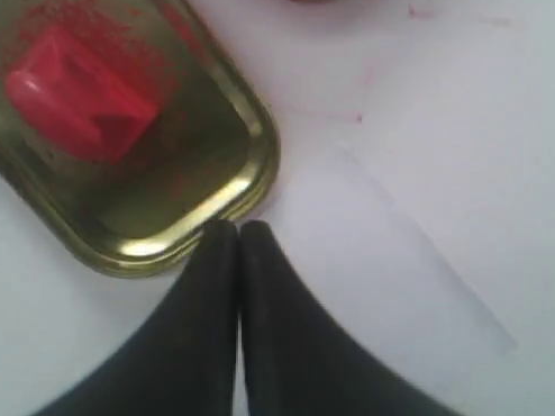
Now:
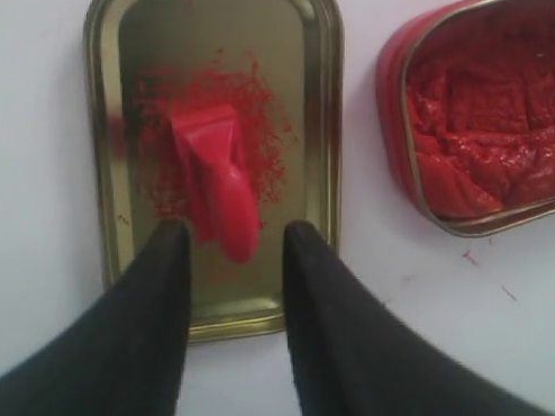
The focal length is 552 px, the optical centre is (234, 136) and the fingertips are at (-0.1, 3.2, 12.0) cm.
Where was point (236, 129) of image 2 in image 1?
[66, 43]
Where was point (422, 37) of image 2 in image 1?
out of view
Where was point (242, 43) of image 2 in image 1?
out of view
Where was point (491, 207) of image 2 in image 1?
out of view
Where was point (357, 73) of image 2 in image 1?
out of view
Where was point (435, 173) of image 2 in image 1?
out of view
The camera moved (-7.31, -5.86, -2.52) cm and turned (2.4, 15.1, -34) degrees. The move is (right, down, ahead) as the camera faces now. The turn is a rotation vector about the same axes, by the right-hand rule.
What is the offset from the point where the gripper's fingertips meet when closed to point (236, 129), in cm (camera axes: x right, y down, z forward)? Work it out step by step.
Match in image 1: (66, 43)
Lens distortion: small
With the camera's turn undone = (66, 43) rotated by (-2.4, -15.1, 34) degrees = (-12, -73)
Parallax in x = -12 − 236 = -248 px
Pixels from centre = -12 − 234 = -246 px
Depth = (focal length × move right − pixels from centre × move ahead) / parallax = (552 × (-7.31) − (-246) × (-2.52)) / (-248) = (-4035.12 − 619.92) / (-248) = -4655.04 / (-248) = 18.8 cm
Right of the camera = (x − centre x) × depth / focal length = (236 − 234) × 18.8 / 552 = 0.1 cm
Down from the camera = (y − centre y) × depth / focal length = (129 − 136) × 18.8 / 552 = -0.2 cm
Offset = (right, down, depth) − fingertips = (0.1, -0.2, 18.8) − (-0.1, 3.2, 12.0) = (0.2, -3.4, 6.8) cm
If I closed now, would that point be between the fingertips? no
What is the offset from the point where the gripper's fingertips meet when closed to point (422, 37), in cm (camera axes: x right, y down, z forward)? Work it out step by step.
Match in image 1: out of view, so can't triangulate
Depth ≈ 20.0 cm
Right of the camera = (x − centre x) × depth / focal length = (422 − 234) × 20.0 / 552 = 6.8 cm
Down from the camera = (y − centre y) × depth / focal length = (37 − 136) × 20.0 / 552 = -3.6 cm
Offset = (right, down, depth) − fingertips = (6.8, -3.6, 20.0) − (-0.1, 3.2, 12.0) = (6.9, -6.8, 8.0) cm
If I closed now, would that point be between the fingertips? no
